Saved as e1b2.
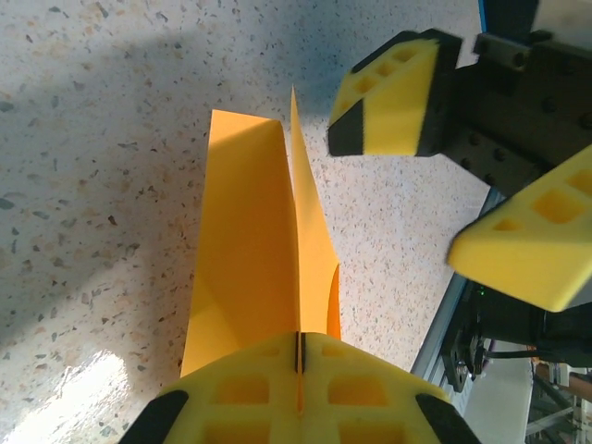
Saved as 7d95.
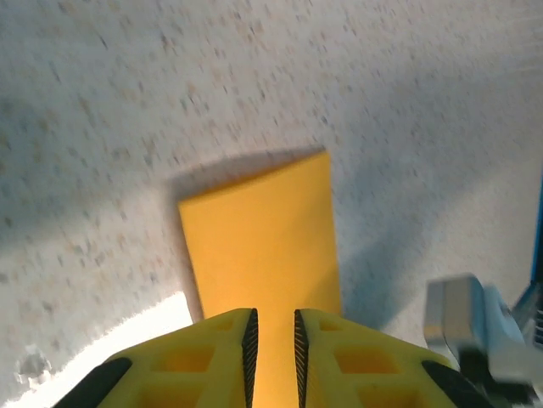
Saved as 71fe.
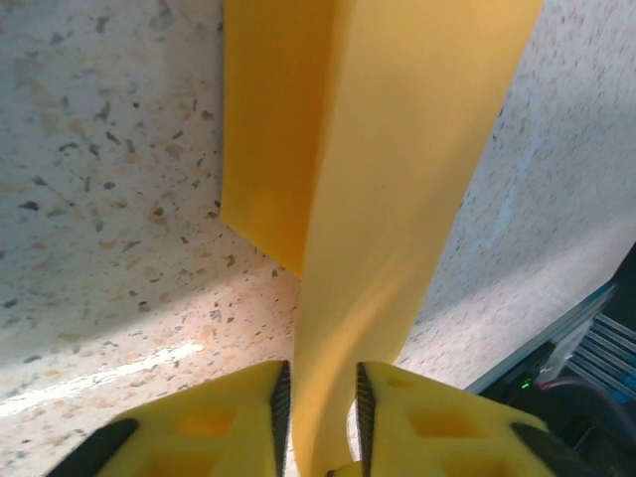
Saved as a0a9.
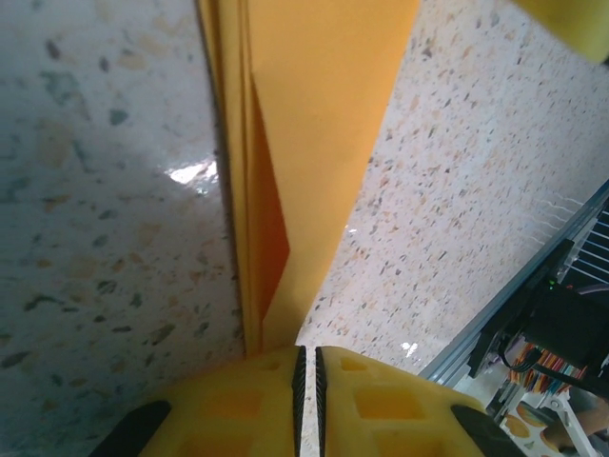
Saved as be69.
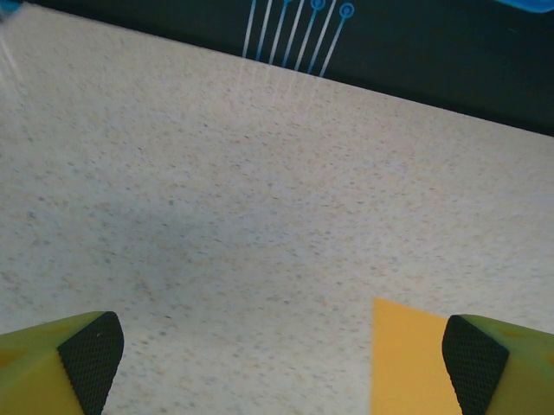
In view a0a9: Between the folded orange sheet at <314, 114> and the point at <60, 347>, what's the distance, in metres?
0.053

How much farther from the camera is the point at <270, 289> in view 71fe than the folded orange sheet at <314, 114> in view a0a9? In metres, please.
0.056

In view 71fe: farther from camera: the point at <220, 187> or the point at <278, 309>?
point at <278, 309>

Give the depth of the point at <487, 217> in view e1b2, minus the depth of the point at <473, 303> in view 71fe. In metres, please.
-0.134

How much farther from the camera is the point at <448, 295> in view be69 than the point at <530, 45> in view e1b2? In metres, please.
0.160

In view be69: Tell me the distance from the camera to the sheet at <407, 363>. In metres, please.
0.263

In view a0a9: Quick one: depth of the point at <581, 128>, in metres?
0.218

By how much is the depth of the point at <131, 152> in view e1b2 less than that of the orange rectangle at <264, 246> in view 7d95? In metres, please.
0.043

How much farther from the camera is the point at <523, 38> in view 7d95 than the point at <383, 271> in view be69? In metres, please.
0.060

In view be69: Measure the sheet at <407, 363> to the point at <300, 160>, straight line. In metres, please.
0.214

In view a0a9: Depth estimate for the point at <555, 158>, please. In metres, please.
0.206

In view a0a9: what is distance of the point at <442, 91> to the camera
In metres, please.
0.091

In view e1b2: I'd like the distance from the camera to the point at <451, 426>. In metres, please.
0.053

